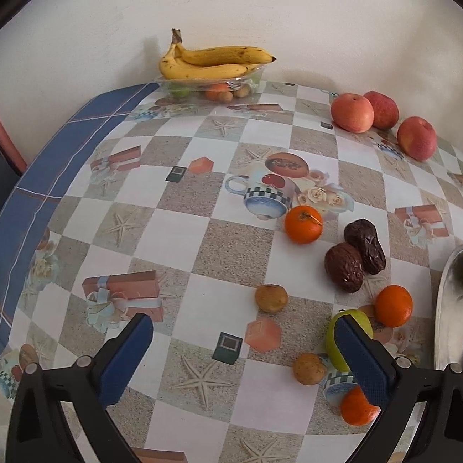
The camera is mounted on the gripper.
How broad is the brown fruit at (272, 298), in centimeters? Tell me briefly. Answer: The width across the brown fruit at (272, 298) works out to 2.7 centimeters.
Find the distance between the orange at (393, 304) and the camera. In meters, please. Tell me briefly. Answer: The orange at (393, 304) sits 0.151 meters from the camera.
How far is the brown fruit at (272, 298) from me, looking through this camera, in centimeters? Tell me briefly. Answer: The camera sees the brown fruit at (272, 298) at a depth of 16.7 centimeters.
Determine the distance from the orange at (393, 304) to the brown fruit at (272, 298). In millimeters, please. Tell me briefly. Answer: The distance separating the orange at (393, 304) and the brown fruit at (272, 298) is roughly 108 millimeters.
